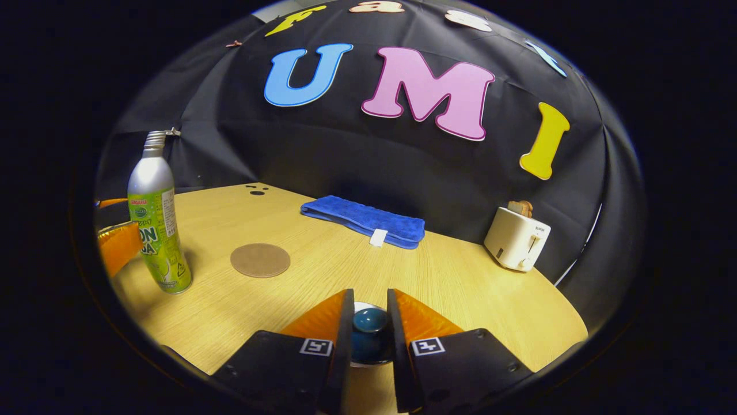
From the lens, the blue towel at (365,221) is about 0.524 meters away.
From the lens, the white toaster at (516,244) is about 0.387 meters away.
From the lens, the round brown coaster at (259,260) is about 0.240 meters away.
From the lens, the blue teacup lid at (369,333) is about 0.093 meters away.
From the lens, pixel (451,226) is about 0.620 meters away.
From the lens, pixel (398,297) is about 0.124 meters away.
